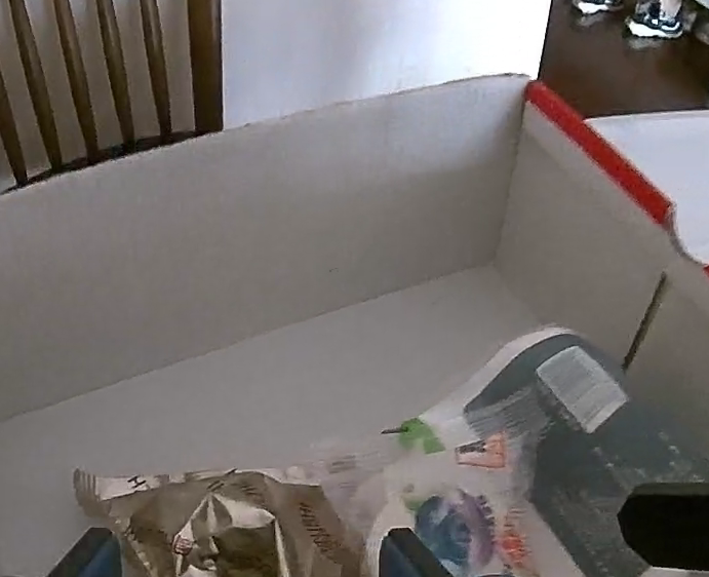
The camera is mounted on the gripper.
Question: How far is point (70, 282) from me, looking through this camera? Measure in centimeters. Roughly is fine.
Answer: 27

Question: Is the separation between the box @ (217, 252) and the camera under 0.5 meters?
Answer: Yep.

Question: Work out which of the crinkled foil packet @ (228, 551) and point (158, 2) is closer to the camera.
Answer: crinkled foil packet @ (228, 551)

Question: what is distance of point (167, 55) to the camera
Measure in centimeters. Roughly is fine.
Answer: 98

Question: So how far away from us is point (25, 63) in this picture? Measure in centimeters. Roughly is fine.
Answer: 88

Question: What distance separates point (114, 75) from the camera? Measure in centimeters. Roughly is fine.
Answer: 96

